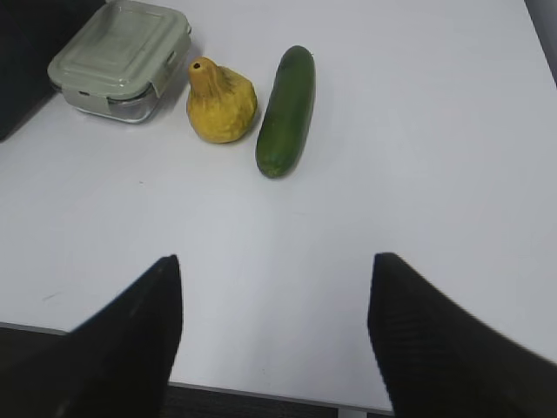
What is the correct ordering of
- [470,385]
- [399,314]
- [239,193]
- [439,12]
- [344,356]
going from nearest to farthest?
1. [470,385]
2. [399,314]
3. [344,356]
4. [239,193]
5. [439,12]

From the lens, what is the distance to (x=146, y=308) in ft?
0.297

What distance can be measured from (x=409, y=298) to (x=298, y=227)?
0.283 metres

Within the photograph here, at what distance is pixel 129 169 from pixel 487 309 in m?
0.334

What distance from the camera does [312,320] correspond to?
1.080 ft

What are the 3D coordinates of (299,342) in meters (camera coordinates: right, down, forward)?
(0.014, 0.112, 0.320)

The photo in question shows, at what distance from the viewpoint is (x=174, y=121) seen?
446 mm

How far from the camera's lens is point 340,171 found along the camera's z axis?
0.412 meters

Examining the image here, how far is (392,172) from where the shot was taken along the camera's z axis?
1.352ft

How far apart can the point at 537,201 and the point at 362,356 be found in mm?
223

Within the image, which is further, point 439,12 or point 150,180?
point 439,12

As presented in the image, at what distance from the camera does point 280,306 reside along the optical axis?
335 mm

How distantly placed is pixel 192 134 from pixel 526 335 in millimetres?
341

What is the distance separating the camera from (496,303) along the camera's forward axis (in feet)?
1.114

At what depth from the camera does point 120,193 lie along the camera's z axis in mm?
393

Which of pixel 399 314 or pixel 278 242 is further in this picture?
pixel 278 242

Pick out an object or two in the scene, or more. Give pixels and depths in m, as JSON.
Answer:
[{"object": "lunch box", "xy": [121, 60], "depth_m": 0.406}]

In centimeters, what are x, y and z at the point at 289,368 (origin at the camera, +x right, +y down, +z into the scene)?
(0.6, 12.7, 30.9)
